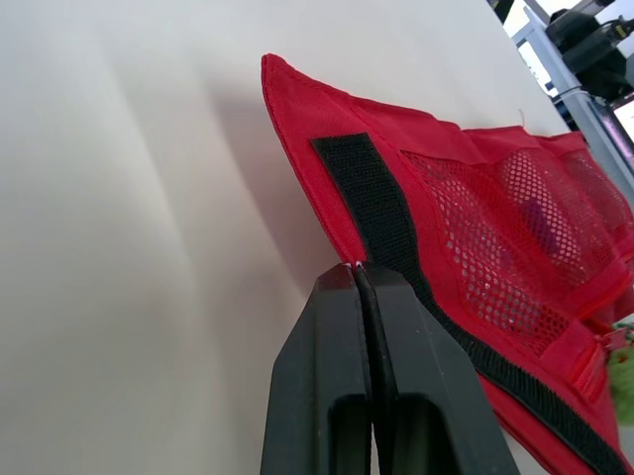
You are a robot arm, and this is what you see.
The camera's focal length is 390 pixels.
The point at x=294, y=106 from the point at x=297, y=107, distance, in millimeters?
The distance is about 1 millimeter.
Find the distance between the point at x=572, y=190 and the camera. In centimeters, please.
I'd say 24.4 centimeters.
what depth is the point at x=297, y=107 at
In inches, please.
It's 5.1 inches away.
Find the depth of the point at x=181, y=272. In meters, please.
I'd estimate 0.104 meters.
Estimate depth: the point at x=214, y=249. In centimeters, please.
I'd estimate 11.3 centimeters.
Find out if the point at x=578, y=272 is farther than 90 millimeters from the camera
yes
